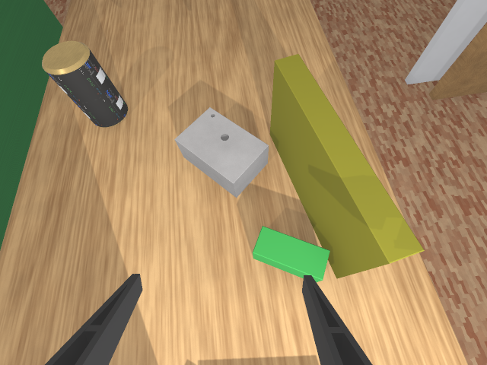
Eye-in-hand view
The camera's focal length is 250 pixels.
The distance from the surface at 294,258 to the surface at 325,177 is 0.100 m.
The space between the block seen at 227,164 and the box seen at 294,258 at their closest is 0.066 m.
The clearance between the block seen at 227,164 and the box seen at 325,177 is 0.022 m.
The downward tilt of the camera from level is 64 degrees.
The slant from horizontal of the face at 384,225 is 0 degrees.
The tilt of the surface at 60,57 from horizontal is 0 degrees.
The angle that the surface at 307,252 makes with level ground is 0 degrees.
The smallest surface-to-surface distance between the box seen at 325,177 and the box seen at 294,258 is 0.006 m.
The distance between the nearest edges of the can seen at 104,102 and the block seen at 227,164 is 0.140 m.
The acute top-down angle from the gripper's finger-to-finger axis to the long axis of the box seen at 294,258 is 21 degrees.
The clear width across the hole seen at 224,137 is 0.012 m.
